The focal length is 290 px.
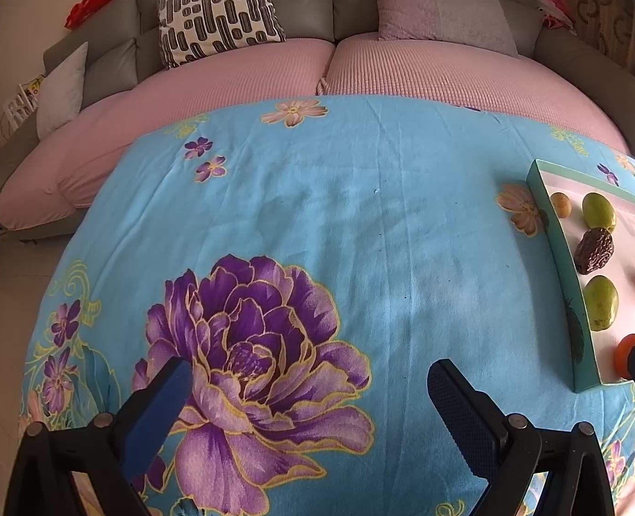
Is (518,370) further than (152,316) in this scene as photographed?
No

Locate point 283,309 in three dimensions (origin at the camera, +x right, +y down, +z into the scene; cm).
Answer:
(-2.4, 3.7, 20.0)

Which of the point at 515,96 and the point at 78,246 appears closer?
the point at 78,246

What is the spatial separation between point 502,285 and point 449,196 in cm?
9.9

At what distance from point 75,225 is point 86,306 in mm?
797

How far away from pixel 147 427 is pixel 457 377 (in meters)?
0.106

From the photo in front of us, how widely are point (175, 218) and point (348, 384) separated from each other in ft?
0.743

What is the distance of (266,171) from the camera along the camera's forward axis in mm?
288

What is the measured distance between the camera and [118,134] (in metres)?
0.501

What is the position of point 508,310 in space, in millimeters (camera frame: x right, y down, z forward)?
(143, 36, 175)

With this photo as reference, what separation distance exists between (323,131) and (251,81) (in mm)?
285

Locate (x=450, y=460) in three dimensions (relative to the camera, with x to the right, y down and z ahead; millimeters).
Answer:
(83, 120, 126)

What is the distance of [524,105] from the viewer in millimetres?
361

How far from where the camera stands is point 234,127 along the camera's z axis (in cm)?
34.7

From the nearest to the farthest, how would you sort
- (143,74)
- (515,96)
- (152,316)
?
1. (152,316)
2. (515,96)
3. (143,74)

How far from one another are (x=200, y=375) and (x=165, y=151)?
31.9 cm

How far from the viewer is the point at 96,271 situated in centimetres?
23.2

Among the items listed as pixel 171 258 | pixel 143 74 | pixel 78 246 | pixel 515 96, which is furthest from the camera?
pixel 143 74

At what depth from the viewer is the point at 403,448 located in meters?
0.137

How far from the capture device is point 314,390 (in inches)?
6.53

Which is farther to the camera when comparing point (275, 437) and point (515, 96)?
point (515, 96)

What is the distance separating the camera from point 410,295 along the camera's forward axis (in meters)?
0.194

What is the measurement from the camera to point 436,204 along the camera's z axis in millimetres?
242
